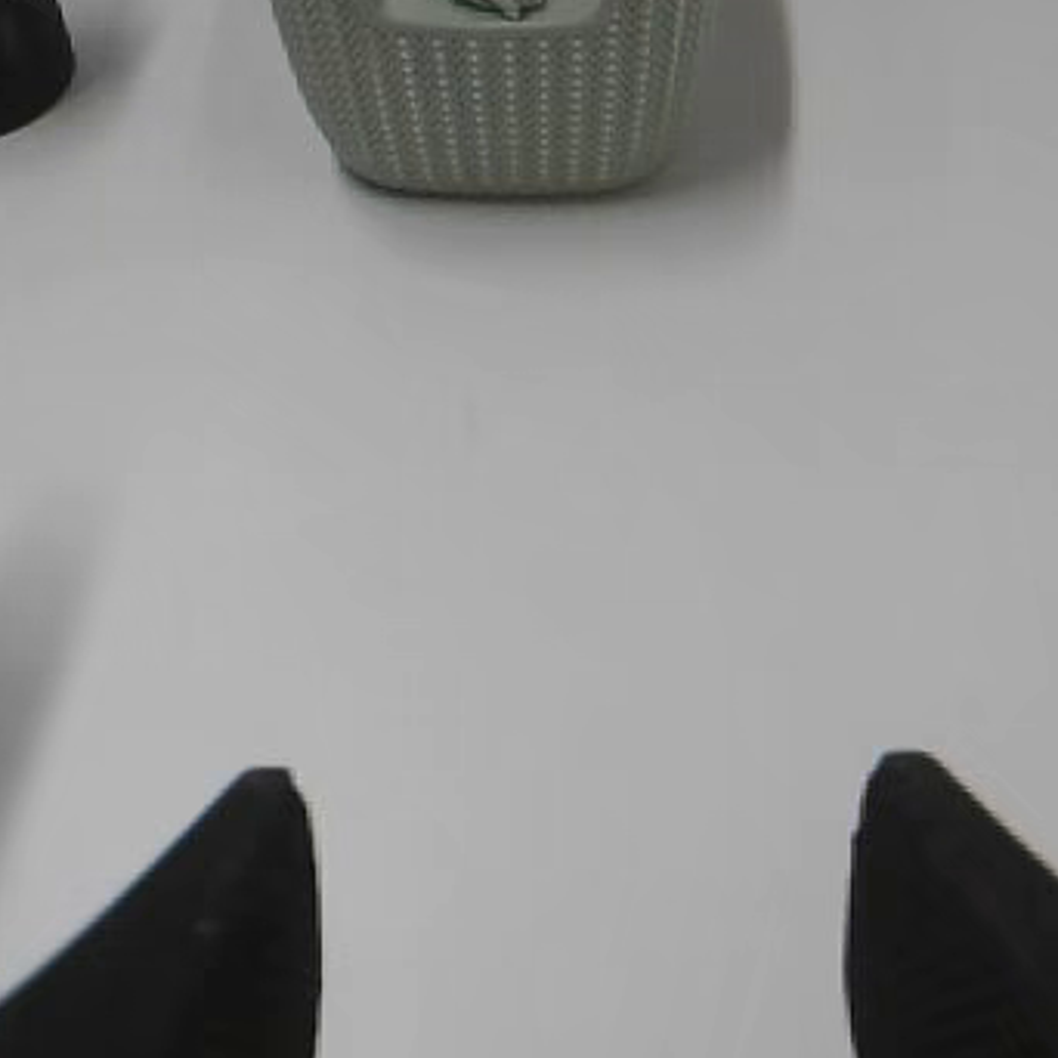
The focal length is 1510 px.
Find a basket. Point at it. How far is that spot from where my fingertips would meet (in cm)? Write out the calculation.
Where the fingertips would meet: pixel (592, 884), depth ≈ 12.1 cm
Basket: pixel (437, 97), depth ≈ 46.8 cm
Ahead = object depth − fingertip depth = 46.8 − 12.1 = 34.7 cm
Right of the fingertips ≈ -5.1 cm
Down from the fingertips ≈ -16.9 cm
Straight-line distance = √(ahead² + right² + down²) = √(34.7² + (-5.1)² + (-16.9)²) = 38.9 cm
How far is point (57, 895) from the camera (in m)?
0.360
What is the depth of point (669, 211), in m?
0.507
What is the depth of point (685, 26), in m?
0.462
